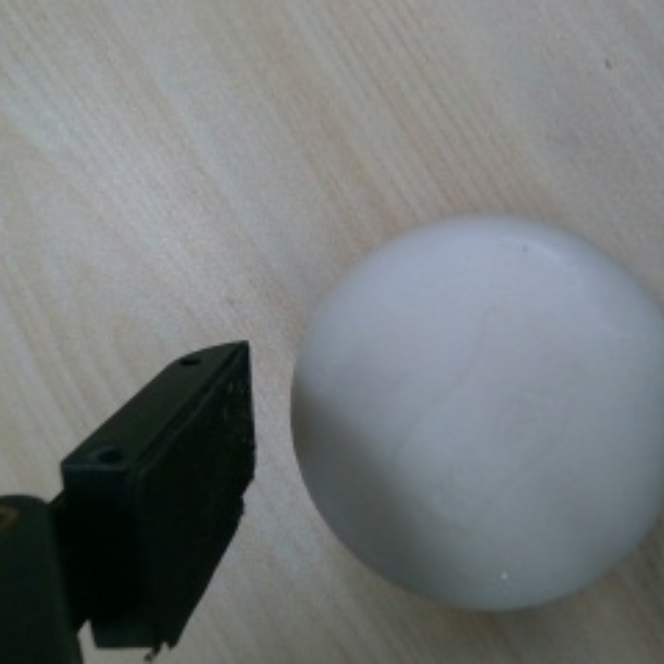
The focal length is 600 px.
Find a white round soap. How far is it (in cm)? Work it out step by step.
Location: (488, 394)
Endpoints: (350, 274), (628, 552)
Apparent size = sqrt((628 - 350)^2 + (552 - 274)^2) = 393 px
True size ≈ 6.3 cm
Depth = focal length * true size / apparent size = 600 * 6.3 / 393 = 9.6 cm
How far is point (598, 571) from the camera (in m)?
0.095
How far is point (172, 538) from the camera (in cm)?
7.0
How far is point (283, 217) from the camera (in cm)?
12.8
